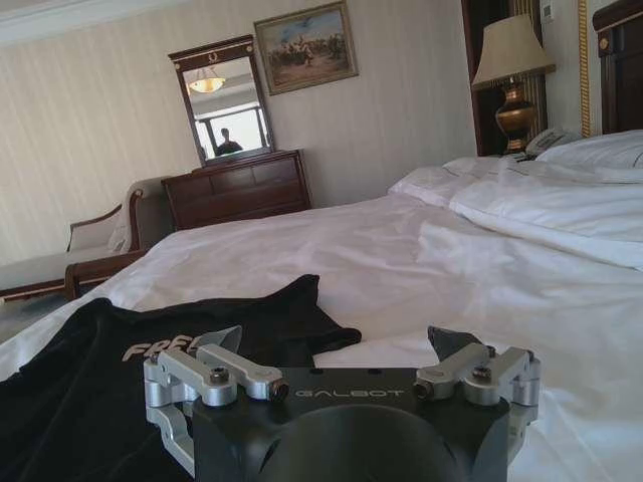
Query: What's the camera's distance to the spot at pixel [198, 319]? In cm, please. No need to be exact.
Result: 72
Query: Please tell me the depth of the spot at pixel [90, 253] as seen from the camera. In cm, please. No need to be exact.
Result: 337
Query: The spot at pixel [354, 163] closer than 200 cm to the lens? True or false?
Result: false
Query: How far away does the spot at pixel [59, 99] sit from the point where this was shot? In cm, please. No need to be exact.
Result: 355
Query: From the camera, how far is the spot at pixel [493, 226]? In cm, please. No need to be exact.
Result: 90
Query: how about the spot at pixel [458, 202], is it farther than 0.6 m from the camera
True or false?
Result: true
